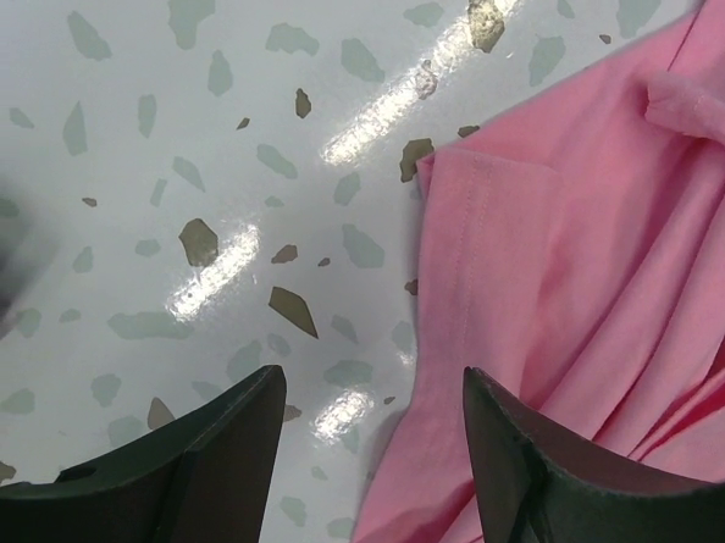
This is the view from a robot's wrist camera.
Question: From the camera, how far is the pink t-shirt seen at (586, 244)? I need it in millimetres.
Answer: 205 mm.

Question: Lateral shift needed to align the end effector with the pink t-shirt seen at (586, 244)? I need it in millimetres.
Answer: Right: 90 mm.

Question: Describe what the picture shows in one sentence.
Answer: Two black gripper fingers reach in from the bottom edge over a glossy pale surface with grey and brown flecks, with a rumpled piece of pink cloth on the right.

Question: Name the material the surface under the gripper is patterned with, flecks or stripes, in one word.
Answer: Flecks

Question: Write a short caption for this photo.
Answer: Crumpled pink fabric lies on a speckled surface near a gripper's black fingers.

